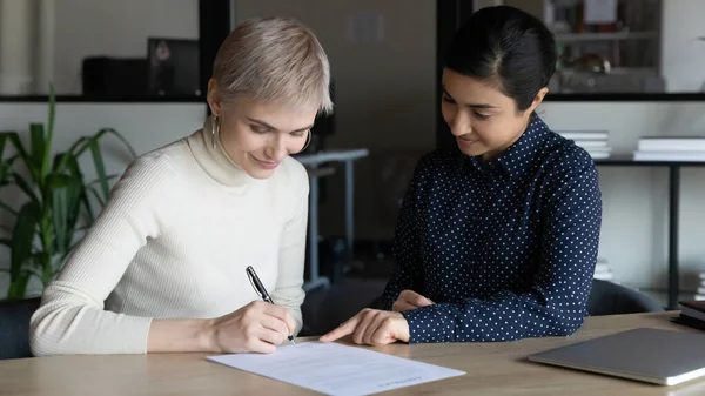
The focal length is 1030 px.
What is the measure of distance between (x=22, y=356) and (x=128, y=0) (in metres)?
3.08

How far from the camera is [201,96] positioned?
456cm

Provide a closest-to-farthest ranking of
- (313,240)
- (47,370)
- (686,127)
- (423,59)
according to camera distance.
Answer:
(47,370)
(686,127)
(313,240)
(423,59)

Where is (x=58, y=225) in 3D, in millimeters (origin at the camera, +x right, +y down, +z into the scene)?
(-1221, 112, 4285)

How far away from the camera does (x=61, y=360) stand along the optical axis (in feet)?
5.56

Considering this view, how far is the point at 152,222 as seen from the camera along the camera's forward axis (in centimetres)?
194

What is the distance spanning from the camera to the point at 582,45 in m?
4.43

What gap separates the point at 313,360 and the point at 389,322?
187 millimetres

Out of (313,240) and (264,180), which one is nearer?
(264,180)

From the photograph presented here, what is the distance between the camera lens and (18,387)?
152 centimetres

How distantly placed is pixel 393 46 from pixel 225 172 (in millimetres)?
5992

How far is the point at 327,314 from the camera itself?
548cm

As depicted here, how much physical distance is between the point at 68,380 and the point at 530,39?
3.73 ft

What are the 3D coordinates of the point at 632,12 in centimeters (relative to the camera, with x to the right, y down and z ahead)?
(116, -77, 427)

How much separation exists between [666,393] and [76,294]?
38.7 inches

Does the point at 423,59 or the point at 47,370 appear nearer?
the point at 47,370

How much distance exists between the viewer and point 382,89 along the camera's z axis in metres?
7.99

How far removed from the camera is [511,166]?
2188mm

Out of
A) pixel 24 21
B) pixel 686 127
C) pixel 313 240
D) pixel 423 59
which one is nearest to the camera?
pixel 686 127

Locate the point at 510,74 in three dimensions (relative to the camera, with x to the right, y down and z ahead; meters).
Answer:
(0.32, -0.25, 2.07)

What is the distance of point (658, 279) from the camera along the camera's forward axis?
4180 millimetres

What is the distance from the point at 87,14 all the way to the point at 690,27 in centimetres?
267
